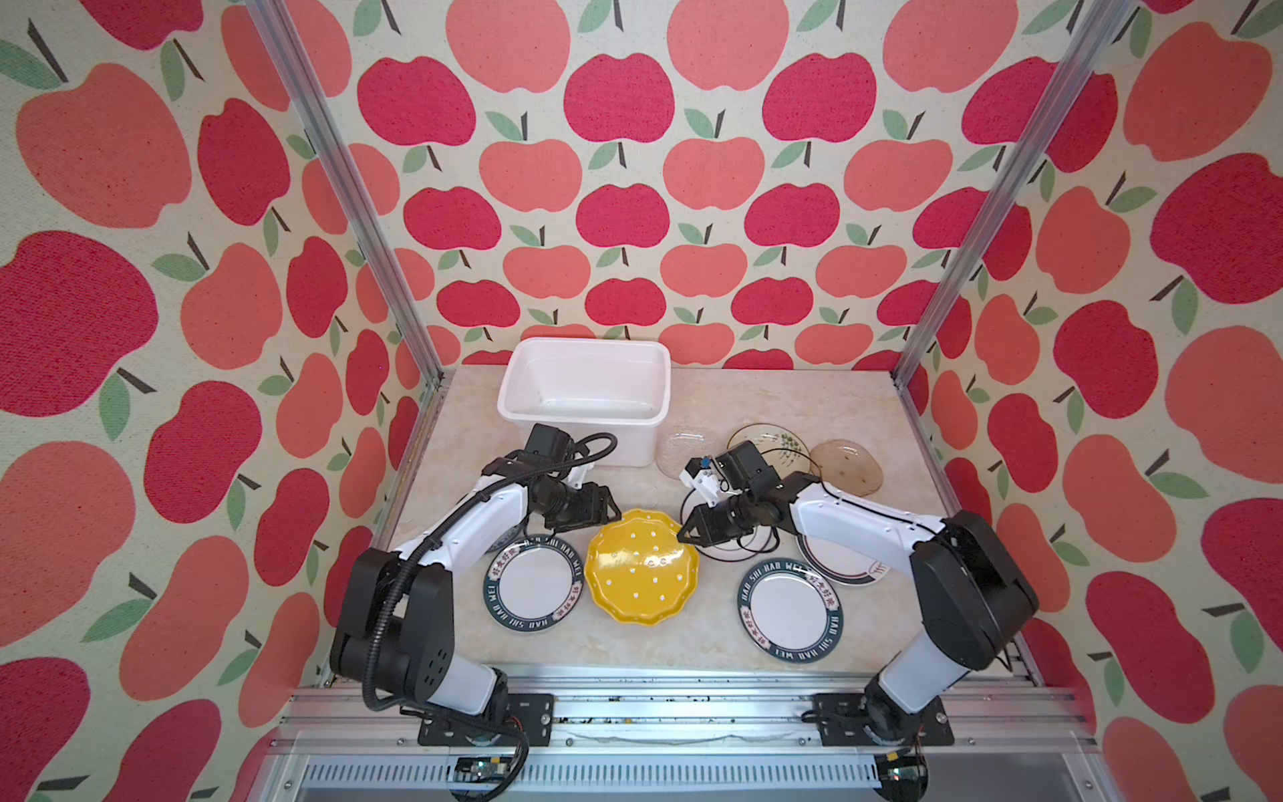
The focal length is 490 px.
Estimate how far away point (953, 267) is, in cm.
102.4
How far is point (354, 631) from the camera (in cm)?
44.6
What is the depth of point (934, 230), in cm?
98.5
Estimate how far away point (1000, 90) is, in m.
0.80
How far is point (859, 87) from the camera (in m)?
0.81
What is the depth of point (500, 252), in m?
1.02
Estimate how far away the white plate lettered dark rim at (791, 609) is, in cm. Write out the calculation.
Edges: (756, 644), (826, 574)
Physical size ≈ 18.0 cm
Size in pixels = √((826 - 756)² + (644 - 574)²) = 99 px
Depth = focal length × physical size / size in pixels = 490 × 18.0 / 99 = 89.1 cm
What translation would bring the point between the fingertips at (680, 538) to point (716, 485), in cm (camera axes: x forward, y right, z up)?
-4.9, 5.7, 10.1
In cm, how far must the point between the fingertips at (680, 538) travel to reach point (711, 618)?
14.8
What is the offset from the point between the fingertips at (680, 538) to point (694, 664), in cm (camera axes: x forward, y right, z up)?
-6.3, 1.8, -19.3
